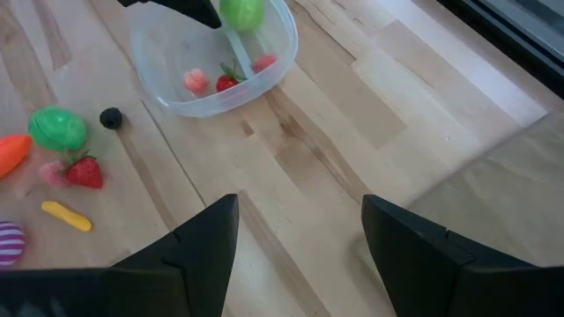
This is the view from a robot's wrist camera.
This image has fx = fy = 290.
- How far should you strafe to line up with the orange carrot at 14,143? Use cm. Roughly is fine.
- left: 31 cm
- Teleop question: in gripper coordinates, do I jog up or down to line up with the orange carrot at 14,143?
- down
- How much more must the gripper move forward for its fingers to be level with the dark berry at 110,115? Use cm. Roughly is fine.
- 23 cm
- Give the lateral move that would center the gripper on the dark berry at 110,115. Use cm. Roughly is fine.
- left: 21 cm
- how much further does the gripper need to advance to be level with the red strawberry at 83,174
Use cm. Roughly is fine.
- 18 cm
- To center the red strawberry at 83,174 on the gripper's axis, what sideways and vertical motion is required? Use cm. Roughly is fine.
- left: 22 cm, down: 6 cm
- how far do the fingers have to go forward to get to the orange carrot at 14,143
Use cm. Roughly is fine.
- 21 cm
